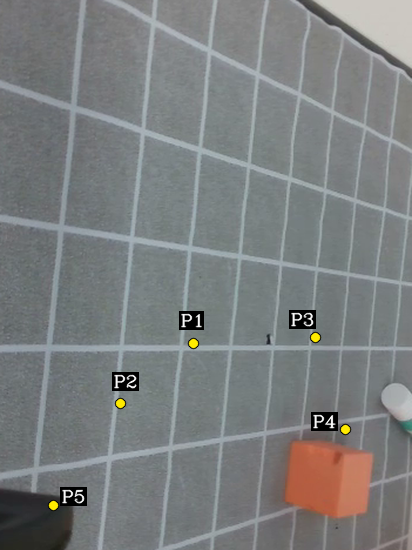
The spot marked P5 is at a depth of 11 cm.
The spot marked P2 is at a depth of 32 cm.
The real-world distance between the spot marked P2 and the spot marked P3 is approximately 16 cm.
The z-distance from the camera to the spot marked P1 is 35 cm.
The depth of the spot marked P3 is 44 cm.
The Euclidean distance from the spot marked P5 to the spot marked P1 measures 25 cm.
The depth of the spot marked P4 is 48 cm.
